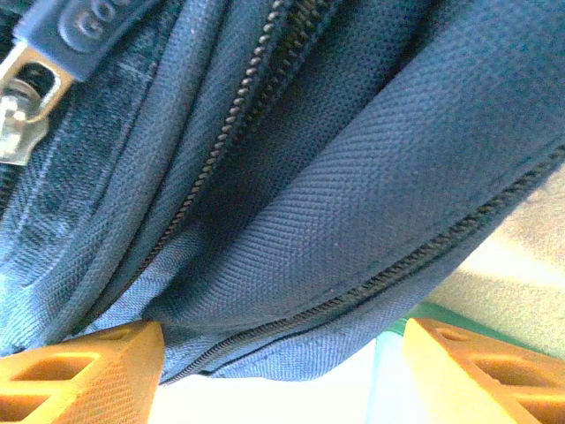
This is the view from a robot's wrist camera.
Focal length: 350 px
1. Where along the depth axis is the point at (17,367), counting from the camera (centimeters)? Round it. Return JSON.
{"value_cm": 7}
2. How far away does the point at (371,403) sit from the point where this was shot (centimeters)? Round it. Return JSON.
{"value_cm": 16}
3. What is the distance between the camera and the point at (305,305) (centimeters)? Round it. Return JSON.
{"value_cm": 8}
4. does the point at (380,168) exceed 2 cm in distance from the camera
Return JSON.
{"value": true}
